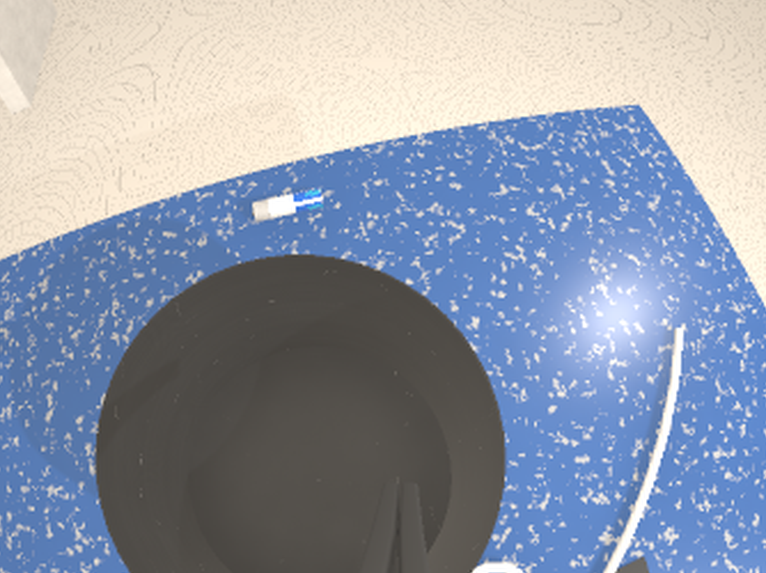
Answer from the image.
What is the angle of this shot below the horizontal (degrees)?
63

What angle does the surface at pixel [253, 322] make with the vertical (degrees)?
3

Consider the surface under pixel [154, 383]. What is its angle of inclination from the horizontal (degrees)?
87

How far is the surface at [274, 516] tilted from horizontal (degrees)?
0

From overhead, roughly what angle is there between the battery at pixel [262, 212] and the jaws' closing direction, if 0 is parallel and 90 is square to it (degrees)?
18

